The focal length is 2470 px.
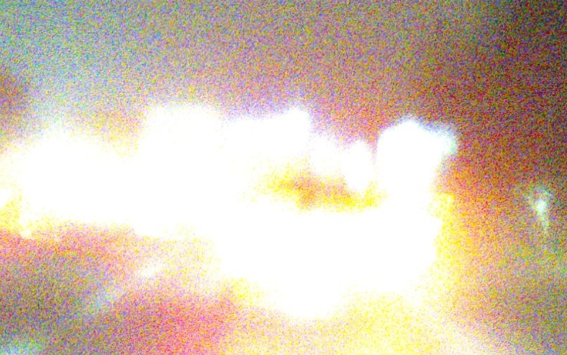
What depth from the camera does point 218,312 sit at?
74.0 ft

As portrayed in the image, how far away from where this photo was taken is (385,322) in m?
22.5

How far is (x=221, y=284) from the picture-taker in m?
22.6

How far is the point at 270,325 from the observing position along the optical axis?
2253 centimetres

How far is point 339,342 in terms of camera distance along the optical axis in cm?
2250

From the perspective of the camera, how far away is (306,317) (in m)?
22.5

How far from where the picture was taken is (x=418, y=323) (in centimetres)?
2256

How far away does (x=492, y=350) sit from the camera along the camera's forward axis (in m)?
20.7

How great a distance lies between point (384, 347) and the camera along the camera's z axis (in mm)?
22630
